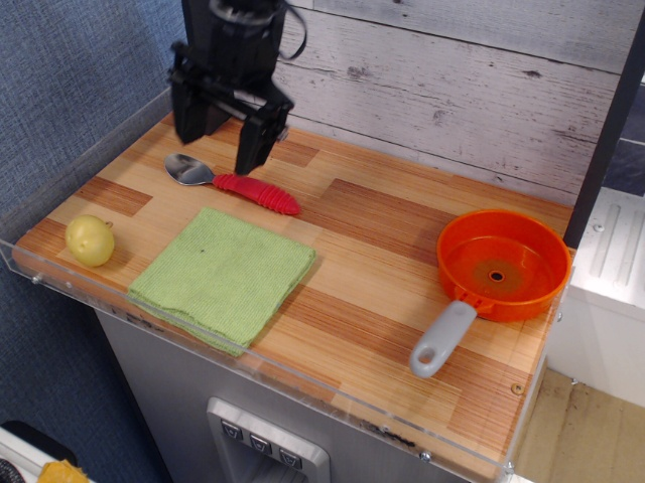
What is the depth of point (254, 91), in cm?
40.8
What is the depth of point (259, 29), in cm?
38.6
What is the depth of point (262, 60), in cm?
41.9
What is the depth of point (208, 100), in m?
0.44
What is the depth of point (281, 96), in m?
0.41
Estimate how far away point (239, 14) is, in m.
0.38
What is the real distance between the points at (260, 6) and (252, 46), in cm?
2.7
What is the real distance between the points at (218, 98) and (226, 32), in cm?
5.1
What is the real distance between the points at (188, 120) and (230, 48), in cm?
7.5
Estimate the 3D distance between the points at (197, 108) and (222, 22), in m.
0.09
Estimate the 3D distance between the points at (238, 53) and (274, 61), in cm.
4.4
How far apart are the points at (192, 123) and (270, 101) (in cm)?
8.2
